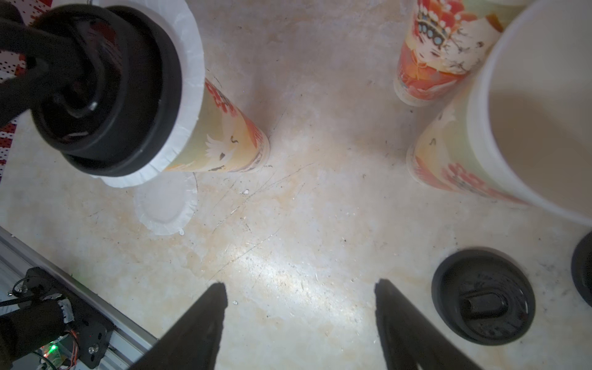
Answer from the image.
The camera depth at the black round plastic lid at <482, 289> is 20.9 cm.
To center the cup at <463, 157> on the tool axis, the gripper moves 8.8 cm to the right and 4.9 cm up.
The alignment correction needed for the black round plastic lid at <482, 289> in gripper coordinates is 18.5 cm to the right and 9.7 cm down.
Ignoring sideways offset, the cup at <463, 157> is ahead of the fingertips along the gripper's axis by 4.3 cm.
